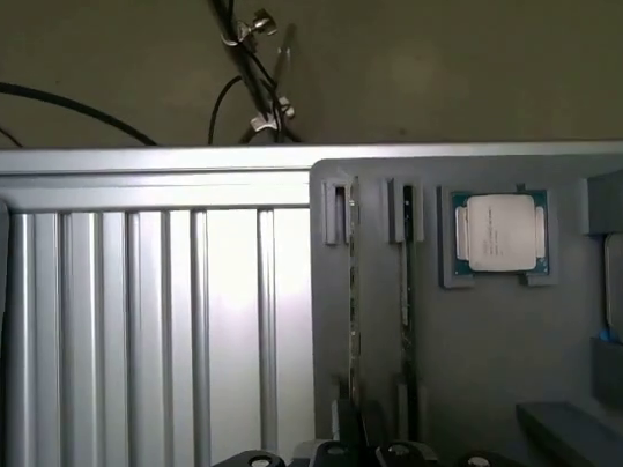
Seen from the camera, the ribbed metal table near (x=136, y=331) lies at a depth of two hundred seventy millimetres.
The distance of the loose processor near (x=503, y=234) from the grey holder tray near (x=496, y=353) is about sixty-nine millimetres.
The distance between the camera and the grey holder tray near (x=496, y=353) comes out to two hundred fifty-seven millimetres.
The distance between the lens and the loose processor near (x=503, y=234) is two hundred forty-seven millimetres.
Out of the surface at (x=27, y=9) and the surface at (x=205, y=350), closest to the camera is the surface at (x=205, y=350).
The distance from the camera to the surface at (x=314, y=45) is one thousand one hundred forty-five millimetres.
